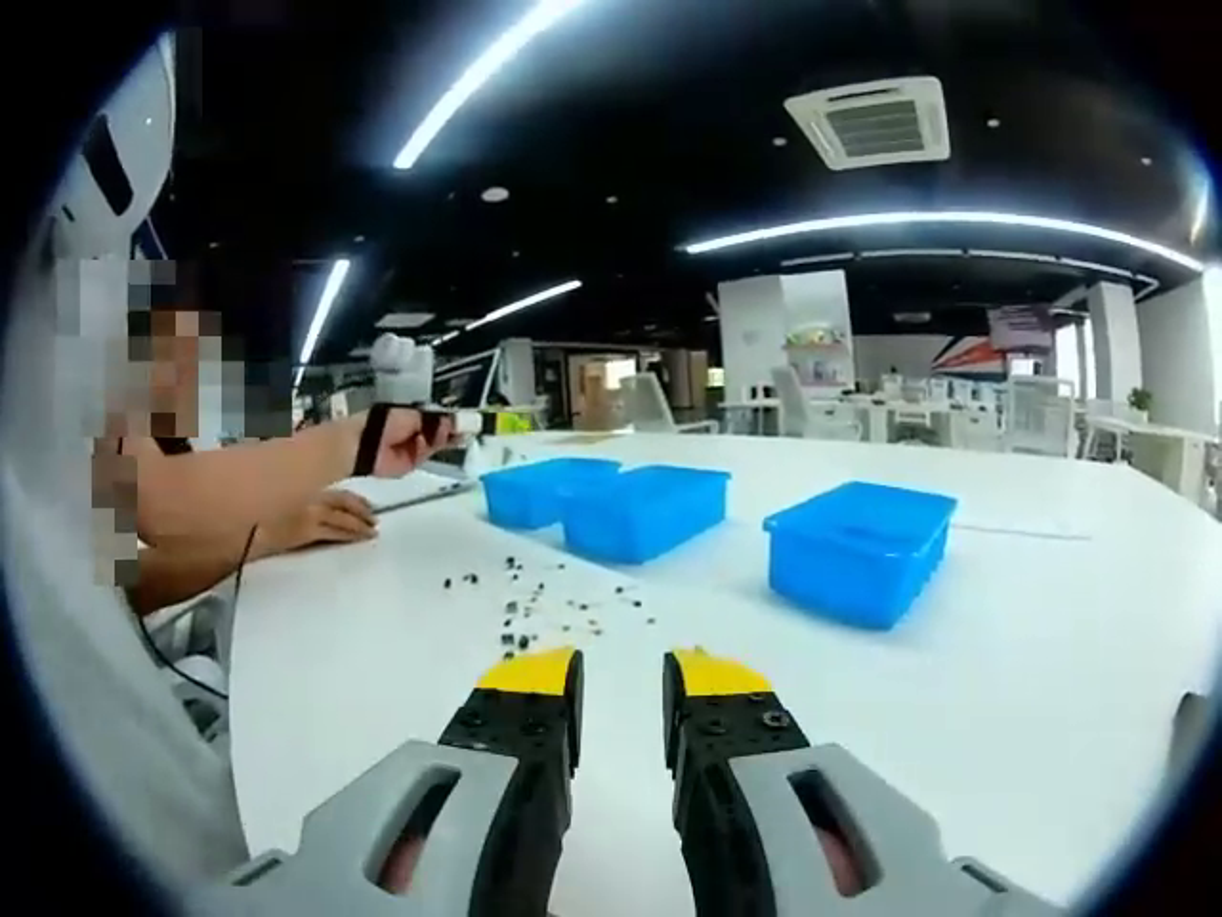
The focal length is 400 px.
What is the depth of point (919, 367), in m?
4.04
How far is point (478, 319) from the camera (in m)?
4.63
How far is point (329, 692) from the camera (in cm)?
16.3
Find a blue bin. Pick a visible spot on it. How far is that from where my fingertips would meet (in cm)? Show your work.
Where the fingertips would meet: pixel (657, 624), depth ≈ 12.8 cm
Blue bin: pixel (642, 514), depth ≈ 34.7 cm
Forward = object depth - fingertip depth = 34.7 - 12.8 = 21.9 cm
Right of the fingertips ≈ 0.5 cm
Down from the fingertips ≈ -0.8 cm
Straight-line distance = sqrt(forward^2 + right^2 + down^2) = sqrt(21.9^2 + 0.5^2 + (-0.8)^2) = 21.9 cm
